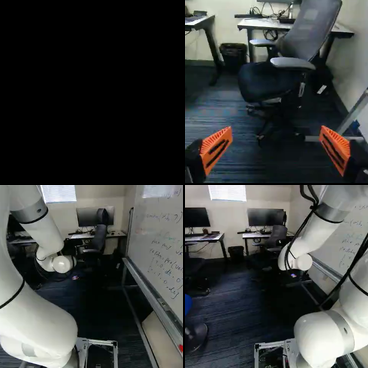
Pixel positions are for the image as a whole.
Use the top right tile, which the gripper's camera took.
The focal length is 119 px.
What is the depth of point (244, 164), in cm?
94.3
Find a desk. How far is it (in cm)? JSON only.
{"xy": [247, 23], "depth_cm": 120.7}
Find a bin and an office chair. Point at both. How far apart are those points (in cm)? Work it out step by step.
Bin: at (233, 54), depth ≈ 166.3 cm
Office chair: at (296, 42), depth ≈ 81.3 cm
Gap in the image plane ≈ 77.1 cm
Depth gap = 166.3 - 81.3 = 85.0 cm
Total distance = √(gap in the image plane² + depth gap²) = √(77.1² + 85.0²) = 114.8 cm
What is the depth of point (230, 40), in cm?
176.9
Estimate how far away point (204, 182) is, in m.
0.839
